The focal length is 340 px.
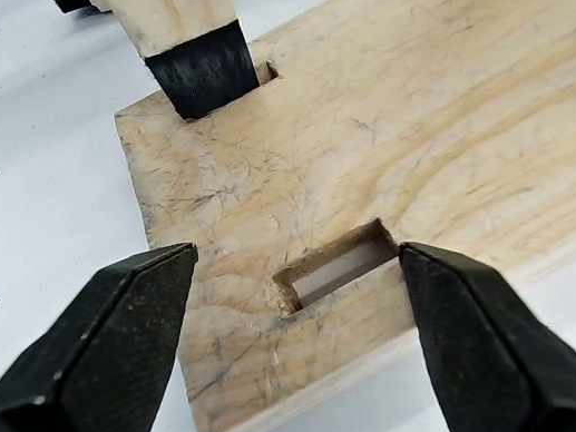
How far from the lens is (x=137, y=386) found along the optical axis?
0.068 m

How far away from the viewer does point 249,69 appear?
138mm

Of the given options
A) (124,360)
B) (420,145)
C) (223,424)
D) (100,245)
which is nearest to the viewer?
(124,360)

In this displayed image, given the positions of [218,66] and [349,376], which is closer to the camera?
[349,376]

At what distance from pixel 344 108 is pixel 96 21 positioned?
23.8 centimetres

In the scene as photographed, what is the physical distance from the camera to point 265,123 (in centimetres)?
13.1

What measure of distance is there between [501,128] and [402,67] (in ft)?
0.142

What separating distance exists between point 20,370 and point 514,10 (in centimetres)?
17.9

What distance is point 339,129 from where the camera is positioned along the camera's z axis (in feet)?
0.399

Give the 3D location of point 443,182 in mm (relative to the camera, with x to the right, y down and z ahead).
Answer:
(48, -10, 103)

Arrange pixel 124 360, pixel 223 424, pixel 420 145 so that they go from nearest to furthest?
pixel 124 360
pixel 223 424
pixel 420 145

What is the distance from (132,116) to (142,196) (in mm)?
44

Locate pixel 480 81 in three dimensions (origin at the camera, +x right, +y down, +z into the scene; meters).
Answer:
(0.066, -0.046, 0.116)

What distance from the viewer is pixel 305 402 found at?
96mm

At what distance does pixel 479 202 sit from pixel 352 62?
0.245ft

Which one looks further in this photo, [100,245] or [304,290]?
[100,245]

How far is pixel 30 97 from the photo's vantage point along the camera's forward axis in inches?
9.47

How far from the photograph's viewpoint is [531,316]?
0.058m

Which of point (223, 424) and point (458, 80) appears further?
point (458, 80)

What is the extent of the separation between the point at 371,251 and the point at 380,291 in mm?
18

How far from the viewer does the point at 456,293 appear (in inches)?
2.61

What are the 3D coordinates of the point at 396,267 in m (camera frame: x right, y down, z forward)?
(0.031, 0.015, 0.094)

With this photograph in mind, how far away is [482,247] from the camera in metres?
0.092
